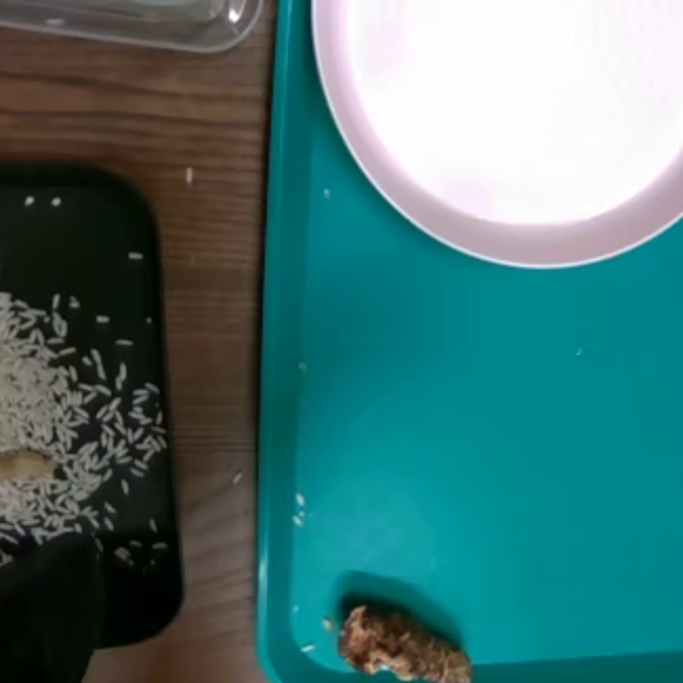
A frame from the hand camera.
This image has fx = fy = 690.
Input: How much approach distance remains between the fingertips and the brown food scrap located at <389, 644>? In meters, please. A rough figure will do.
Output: Approx. 0.14 m.
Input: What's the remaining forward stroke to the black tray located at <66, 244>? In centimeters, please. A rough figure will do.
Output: Approximately 18 cm.
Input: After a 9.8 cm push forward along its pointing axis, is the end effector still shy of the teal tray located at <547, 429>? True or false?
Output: true
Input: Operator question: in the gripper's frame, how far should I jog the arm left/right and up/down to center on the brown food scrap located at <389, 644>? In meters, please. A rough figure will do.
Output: It's 0.01 m left and 0.19 m down in the gripper's frame.
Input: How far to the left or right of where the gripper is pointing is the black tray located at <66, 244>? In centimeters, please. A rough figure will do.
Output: About 13 cm left, I think.
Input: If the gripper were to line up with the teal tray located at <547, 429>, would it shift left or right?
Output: The teal tray located at <547, 429>? right.
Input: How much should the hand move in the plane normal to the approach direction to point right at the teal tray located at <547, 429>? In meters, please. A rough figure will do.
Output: To line the gripper up with the teal tray located at <547, 429> in its own frame, it should move 0.06 m right and 0.11 m down.
